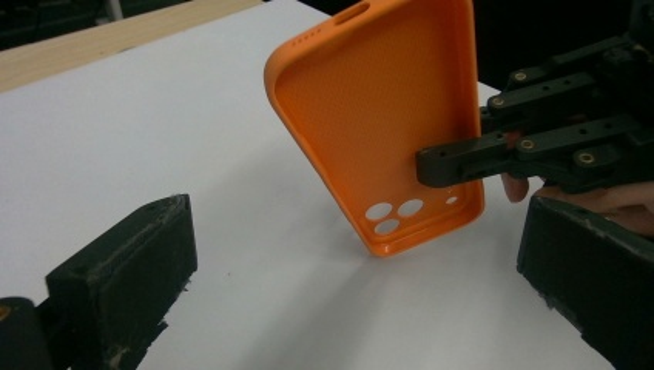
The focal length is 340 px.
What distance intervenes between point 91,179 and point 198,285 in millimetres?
110

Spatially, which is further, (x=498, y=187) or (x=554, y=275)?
(x=498, y=187)

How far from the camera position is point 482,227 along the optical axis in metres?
0.27

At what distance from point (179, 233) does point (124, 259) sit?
0.02 meters

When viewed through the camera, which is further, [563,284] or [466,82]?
[466,82]

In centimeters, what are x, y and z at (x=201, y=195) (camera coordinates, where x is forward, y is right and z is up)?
(23.5, -8.8, -0.7)

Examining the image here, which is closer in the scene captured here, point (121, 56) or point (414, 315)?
point (414, 315)

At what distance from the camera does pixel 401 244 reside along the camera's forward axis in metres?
0.21

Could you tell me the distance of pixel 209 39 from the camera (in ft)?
1.23

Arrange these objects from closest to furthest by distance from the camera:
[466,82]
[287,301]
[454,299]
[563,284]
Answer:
[563,284] → [466,82] → [287,301] → [454,299]

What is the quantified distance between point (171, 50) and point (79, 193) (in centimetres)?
19.7

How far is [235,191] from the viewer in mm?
243

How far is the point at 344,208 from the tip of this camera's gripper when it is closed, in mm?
60

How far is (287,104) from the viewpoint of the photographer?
128 mm

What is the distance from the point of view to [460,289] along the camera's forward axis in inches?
8.93

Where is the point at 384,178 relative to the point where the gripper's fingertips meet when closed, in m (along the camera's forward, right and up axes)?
(0.061, 0.020, 0.011)

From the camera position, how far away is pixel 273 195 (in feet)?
0.81

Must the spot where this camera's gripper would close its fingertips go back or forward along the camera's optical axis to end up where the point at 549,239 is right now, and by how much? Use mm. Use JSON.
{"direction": "back", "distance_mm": 37}

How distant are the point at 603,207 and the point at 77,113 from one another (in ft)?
1.16

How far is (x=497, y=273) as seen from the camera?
241mm

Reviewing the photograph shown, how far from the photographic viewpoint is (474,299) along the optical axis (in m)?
0.22

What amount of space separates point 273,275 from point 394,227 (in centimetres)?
8.0

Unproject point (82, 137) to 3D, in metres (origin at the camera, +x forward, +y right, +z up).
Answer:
(0.248, -0.182, 0.035)

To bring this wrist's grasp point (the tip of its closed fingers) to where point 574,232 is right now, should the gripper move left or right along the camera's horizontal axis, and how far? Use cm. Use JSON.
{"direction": "right", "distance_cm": 4.3}

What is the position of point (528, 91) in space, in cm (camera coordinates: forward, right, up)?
(16.7, 10.1, 4.7)

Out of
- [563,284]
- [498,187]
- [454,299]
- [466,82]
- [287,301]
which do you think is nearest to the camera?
[563,284]
